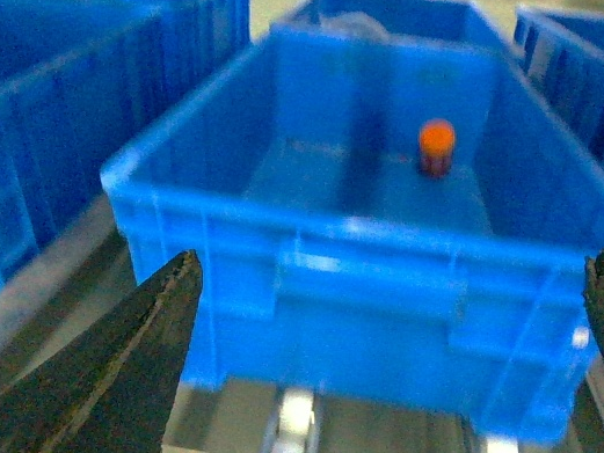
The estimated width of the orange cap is 4.6 centimeters.
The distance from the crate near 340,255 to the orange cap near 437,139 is 40.2 centimeters.
